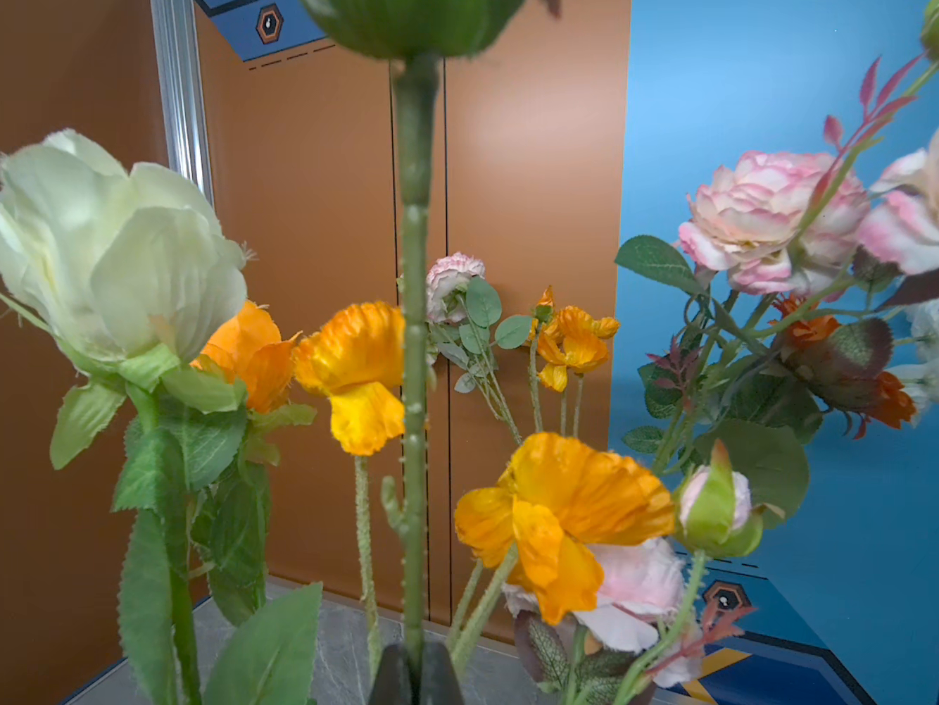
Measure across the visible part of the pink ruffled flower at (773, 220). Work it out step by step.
True size ~ 5.6 cm
Endpoints: (772, 292), (775, 153)
Size in pixels = sqrt((775 - 772)**2 + (292 - 153)**2) = 139 px
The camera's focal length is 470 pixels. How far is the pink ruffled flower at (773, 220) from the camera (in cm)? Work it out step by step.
Distance = focal length * true size / size in pixels = 470 * 5.6 / 139 = 18.9 cm
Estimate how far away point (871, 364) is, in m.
0.169
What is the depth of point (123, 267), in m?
0.122
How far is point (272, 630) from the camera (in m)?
0.152
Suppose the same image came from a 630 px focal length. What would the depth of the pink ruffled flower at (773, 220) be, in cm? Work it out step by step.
Distance = focal length * true size / size in pixels = 630 * 5.6 / 139 = 25.4 cm
